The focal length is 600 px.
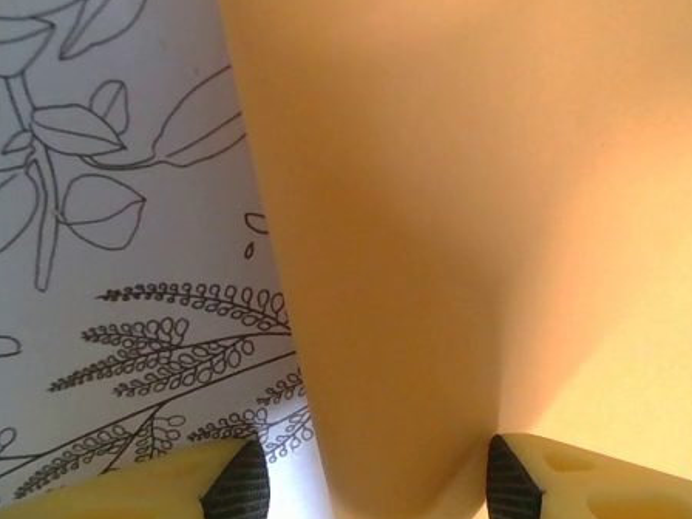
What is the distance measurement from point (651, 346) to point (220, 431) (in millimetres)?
86

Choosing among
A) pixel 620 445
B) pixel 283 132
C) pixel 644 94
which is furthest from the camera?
pixel 620 445

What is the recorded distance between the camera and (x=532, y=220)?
0.093 m

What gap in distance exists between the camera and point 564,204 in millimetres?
95

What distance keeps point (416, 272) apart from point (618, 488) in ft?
0.123

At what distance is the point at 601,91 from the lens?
0.090m

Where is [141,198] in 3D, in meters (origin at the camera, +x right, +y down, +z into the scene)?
(-0.025, -0.007, 0.073)

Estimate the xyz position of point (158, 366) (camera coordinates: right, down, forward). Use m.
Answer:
(-0.025, 0.014, 0.082)

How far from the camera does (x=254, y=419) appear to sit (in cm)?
9.1

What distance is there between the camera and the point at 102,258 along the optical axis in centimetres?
7.4

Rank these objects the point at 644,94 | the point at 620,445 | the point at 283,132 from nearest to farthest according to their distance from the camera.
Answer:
the point at 283,132 < the point at 644,94 < the point at 620,445

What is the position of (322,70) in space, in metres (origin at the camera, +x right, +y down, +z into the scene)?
(-0.003, -0.023, 0.072)

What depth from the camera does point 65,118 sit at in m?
0.066

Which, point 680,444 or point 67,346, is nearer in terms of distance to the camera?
point 67,346

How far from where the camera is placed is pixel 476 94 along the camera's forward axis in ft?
0.266

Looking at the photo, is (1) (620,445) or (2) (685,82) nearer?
(2) (685,82)

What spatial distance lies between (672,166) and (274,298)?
0.240 ft

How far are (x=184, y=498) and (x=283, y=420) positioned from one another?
0.024m

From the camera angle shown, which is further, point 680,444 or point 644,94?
point 680,444

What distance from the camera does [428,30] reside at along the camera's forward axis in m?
0.075

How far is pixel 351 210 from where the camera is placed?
8.1 cm

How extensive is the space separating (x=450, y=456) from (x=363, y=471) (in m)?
0.016
